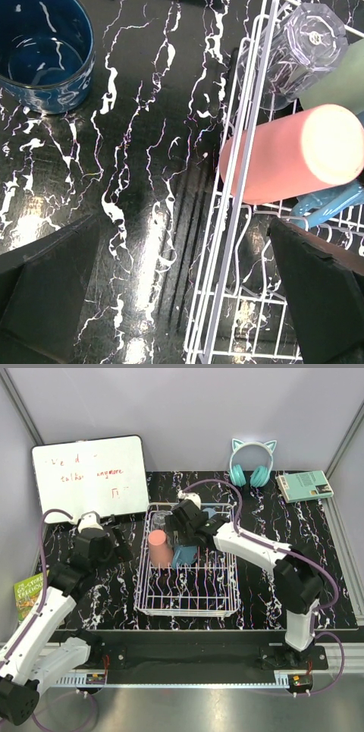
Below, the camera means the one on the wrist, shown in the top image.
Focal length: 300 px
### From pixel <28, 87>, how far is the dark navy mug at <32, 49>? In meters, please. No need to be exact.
0.10 m

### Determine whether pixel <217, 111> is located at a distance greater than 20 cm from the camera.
yes

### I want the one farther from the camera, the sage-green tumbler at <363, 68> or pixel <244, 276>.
pixel <244, 276>

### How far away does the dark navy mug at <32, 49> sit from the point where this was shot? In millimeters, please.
292 mm

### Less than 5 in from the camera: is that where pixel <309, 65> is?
no

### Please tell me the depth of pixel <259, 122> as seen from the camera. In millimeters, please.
368 mm

